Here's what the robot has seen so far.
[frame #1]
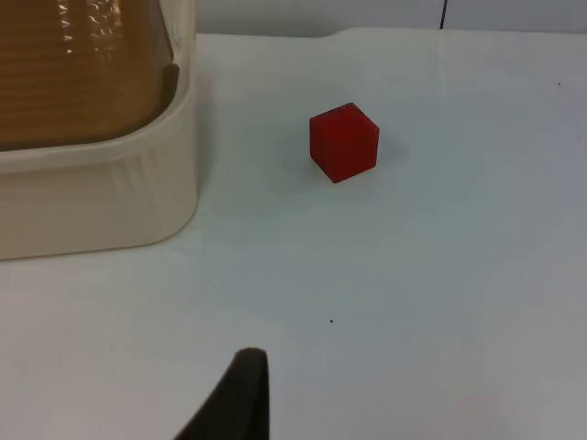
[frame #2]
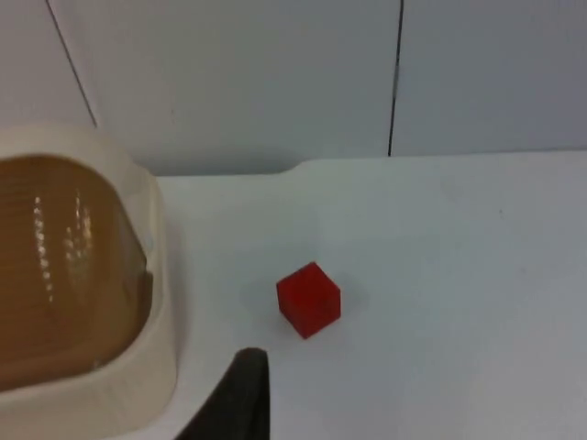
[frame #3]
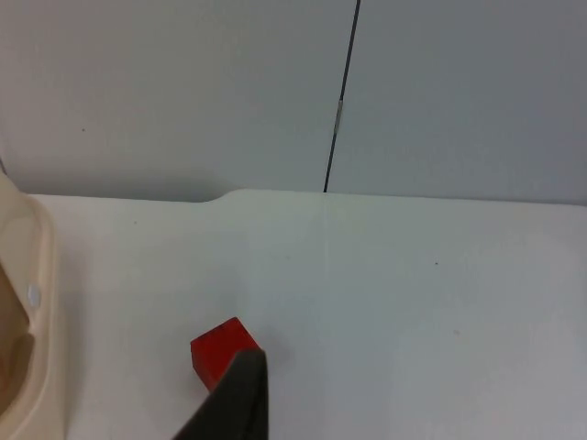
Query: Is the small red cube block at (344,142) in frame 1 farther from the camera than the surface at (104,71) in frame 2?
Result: No.
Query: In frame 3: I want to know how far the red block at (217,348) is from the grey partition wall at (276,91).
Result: 11.3 inches.
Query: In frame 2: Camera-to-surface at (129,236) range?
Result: 18.6 inches.
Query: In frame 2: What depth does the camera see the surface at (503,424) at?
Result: 20.3 inches.
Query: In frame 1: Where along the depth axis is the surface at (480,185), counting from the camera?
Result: 21.3 inches.
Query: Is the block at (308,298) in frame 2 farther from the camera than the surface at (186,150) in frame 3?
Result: No.
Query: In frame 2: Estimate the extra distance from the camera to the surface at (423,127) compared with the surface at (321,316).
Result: 6.7 inches.
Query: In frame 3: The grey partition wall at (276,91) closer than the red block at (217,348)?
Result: No.
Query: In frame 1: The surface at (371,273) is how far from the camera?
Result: 18.8 inches.
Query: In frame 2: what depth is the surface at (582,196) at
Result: 27.8 inches.
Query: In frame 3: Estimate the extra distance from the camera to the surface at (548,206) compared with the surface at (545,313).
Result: 4.7 inches.
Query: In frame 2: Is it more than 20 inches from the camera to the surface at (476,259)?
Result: Yes.
